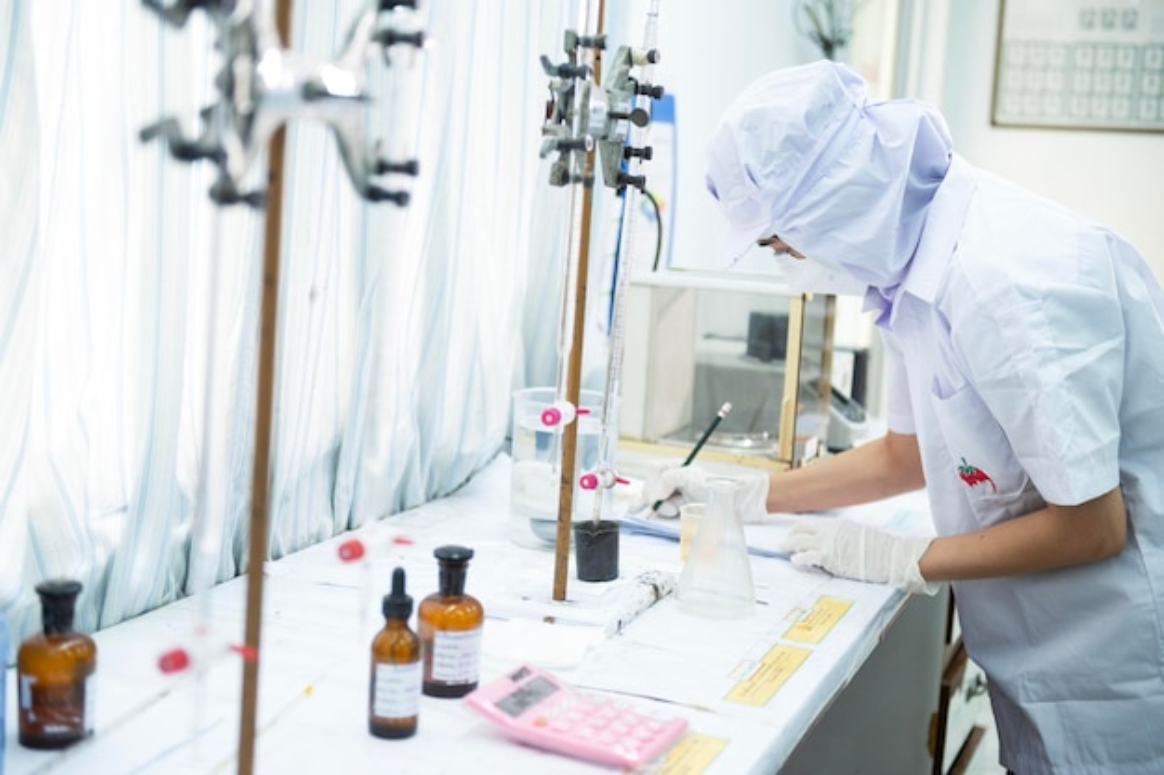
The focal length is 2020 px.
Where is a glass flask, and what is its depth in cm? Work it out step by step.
Location: (718, 560)
Edges: (714, 616), (724, 478)
Span in the image = √((724 − 714)² + (616 − 478)²) = 138 px
Actual span ≈ 13.8 cm
Distance = focal length × actual span ÷ span in the image = 2020 × 13.8 ÷ 138 = 202.0 cm
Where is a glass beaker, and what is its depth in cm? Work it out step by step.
Location: (549, 463)
Edges: (532, 547), (556, 391)
Span in the image = √((556 − 532)² + (547 − 391)²) = 158 px
Actual span ≈ 17.5 cm
Distance = focal length × actual span ÷ span in the image = 2020 × 17.5 ÷ 158 = 223.7 cm
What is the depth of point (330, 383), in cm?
216.2
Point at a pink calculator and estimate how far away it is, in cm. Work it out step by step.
Location: (573, 720)
Edges: (469, 694), (672, 744)
Span in the image = √((672 − 469)² + (744 − 694)²) = 209 px
Actual span ≈ 17.1 cm
Distance = focal length × actual span ÷ span in the image = 2020 × 17.1 ÷ 209 = 165.3 cm
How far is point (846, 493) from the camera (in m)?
2.396
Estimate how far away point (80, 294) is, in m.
1.777
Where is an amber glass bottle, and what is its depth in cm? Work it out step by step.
Location: (395, 668)
Edges: (393, 736), (398, 569)
Span in the image = √((398 − 393)² + (736 − 569)²) = 167 px
Actual span ≈ 13.4 cm
Distance = focal length × actual span ÷ span in the image = 2020 × 13.4 ÷ 167 = 162.1 cm
